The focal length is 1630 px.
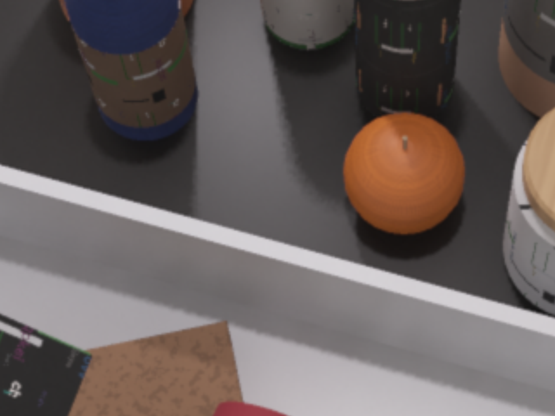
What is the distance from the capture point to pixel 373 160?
0.81 metres

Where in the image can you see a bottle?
(129, 28)

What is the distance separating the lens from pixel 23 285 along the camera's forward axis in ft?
2.77

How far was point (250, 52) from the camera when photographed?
89.9 cm

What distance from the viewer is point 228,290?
32.35 inches

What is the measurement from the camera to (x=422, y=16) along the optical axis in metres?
0.77
